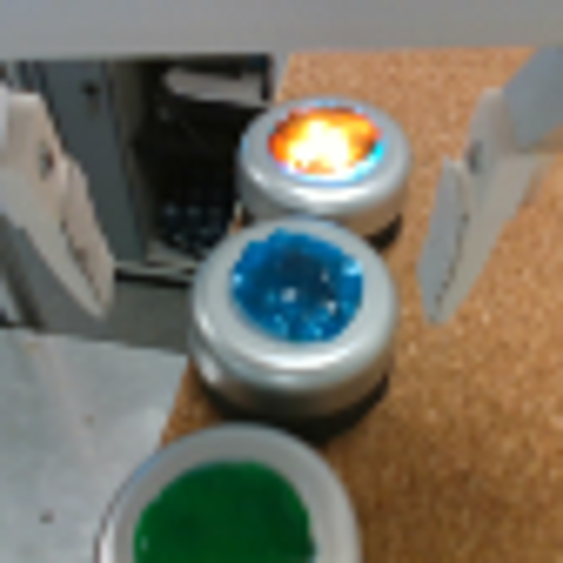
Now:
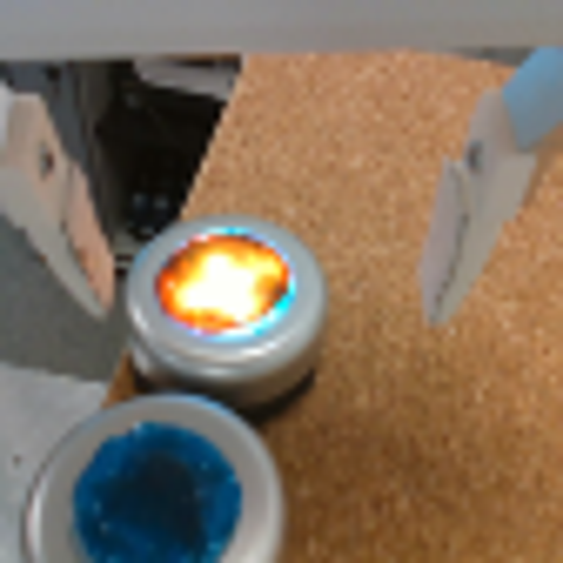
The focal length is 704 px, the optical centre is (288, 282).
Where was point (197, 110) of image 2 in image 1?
[227, 119]
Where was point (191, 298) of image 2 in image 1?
[299, 150]
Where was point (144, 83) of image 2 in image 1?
[176, 97]
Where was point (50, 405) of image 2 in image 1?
[116, 371]
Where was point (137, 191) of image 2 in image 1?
[170, 200]
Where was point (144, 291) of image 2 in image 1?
[258, 149]
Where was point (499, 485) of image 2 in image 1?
out of view
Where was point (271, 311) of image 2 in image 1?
[366, 158]
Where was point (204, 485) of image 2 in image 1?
[331, 266]
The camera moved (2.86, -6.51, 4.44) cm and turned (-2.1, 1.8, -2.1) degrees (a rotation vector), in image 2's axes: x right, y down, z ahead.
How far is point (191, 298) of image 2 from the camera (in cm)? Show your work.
Match in image 1: (299, 150)
Lens distortion: small
Without the rotation = (299, 150) rotated by (2.1, -1.8, 2.1) degrees = (282, 123)
Disparity in y = 123 − 298 = -175 px
Pixels from centre = 123 − 282 = -159 px
Depth = (focal length × move down − pixels from centre × move ahead) / disparity = (704 × (-6.51) − (-159) × 4.44) / (-175) = (-4583.04 − (-705.96)) / (-175) = -3877.08 / (-175) = 22.2 cm
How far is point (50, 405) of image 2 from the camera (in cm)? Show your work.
Match in image 1: (116, 371)
Lens distortion: small
Without the rotation = (116, 371) rotated by (2.1, -1.8, 2.1) degrees = (90, 339)
Disparity in y = 339 − 405 = -66 px
Pixels from centre = 339 − 282 = 57 px
Depth = (focal length × move down − pixels from centre × move ahead) / disparity = (704 × (-6.51) − 57 × 4.44) / (-66) = (-4583.04 − 253.08) / (-66) = -4836.12 / (-66) = 73.3 cm
